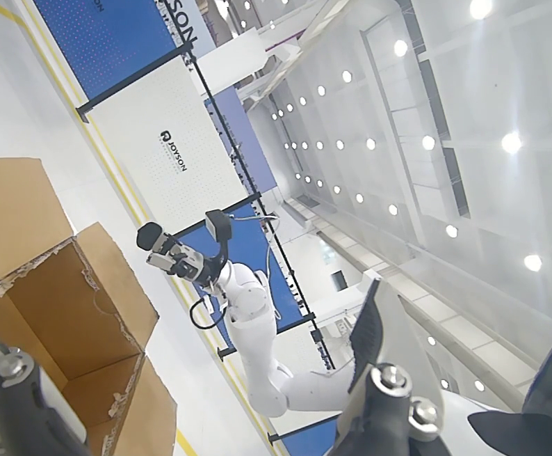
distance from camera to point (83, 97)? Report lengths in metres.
2.871 metres
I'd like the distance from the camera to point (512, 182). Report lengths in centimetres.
480.1 centimetres
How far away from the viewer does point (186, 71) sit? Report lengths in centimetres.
290.5 centimetres
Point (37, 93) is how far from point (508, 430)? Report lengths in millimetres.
3046 millimetres
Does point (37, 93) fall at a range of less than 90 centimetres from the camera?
no
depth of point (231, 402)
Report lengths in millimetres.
3309 millimetres
